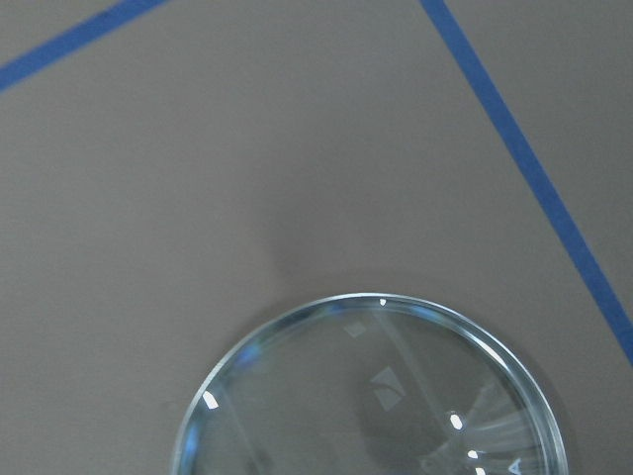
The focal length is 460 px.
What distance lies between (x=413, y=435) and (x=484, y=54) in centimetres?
18.8

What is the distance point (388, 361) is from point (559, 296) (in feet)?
0.29

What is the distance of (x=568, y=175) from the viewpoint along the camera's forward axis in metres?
0.23

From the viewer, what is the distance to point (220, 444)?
213mm

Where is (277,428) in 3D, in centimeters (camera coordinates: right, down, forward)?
(-1.8, 8.9, 21.5)

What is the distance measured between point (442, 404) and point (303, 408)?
67 millimetres

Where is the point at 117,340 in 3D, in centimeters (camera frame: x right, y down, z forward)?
(-9.2, 4.7, 21.3)

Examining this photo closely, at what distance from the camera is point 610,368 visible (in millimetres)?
224

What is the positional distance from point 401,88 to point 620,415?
7.59 inches

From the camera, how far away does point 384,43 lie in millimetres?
223

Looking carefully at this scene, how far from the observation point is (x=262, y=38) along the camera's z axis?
0.22 meters

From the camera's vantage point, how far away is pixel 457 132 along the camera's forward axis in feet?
0.73

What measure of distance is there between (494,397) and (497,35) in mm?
177

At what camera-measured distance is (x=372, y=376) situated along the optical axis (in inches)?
8.59

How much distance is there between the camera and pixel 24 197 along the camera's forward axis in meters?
0.21

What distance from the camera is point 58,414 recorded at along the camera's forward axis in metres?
0.21

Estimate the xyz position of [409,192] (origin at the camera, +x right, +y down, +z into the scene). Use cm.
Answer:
(4.5, -2.3, 22.2)

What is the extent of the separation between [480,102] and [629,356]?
145mm
